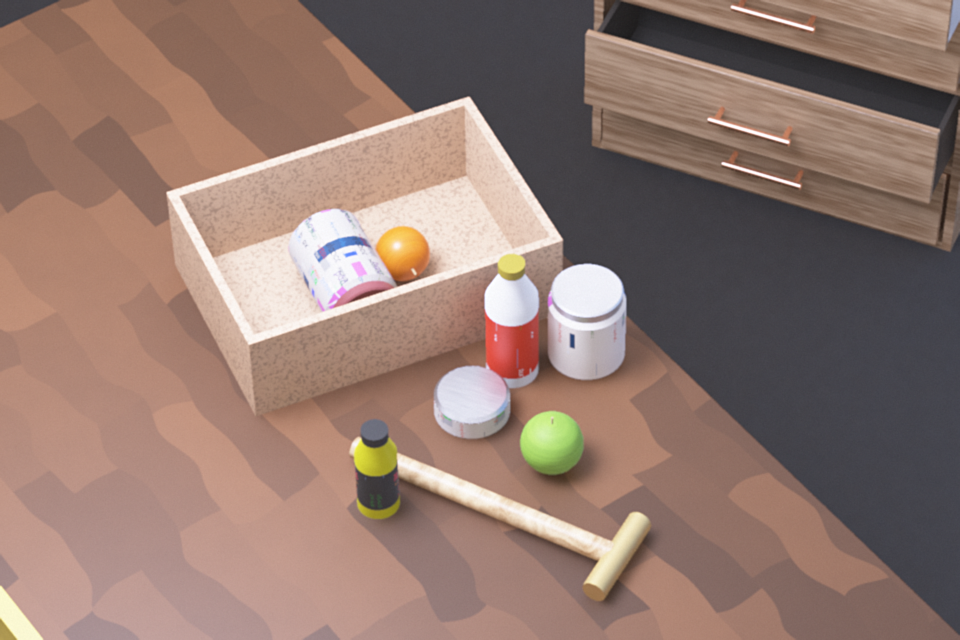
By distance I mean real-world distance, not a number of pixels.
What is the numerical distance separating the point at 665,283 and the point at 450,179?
3.422ft

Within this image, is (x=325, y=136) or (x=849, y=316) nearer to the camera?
(x=325, y=136)

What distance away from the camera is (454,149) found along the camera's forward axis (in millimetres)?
3786

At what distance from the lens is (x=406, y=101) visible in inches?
200.28

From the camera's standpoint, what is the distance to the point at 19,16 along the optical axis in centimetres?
523.9

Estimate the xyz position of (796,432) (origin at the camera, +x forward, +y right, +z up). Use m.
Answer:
(4.601, 0.458, -0.163)

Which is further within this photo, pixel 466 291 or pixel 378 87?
pixel 378 87

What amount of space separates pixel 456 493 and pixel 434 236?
1.347 feet

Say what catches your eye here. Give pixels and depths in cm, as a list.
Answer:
- jar [586,322]: 353.2 cm

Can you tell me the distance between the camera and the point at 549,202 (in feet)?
16.17

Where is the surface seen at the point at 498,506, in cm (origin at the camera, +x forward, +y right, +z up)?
(344.9, 2.0, -20.2)

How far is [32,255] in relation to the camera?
3.75 metres

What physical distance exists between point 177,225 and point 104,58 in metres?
0.42

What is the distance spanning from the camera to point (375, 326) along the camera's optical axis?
3554 millimetres

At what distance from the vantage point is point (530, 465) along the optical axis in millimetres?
3493

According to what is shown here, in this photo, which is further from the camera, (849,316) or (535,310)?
(849,316)

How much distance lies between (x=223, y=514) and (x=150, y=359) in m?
0.25

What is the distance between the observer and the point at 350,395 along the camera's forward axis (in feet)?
11.79
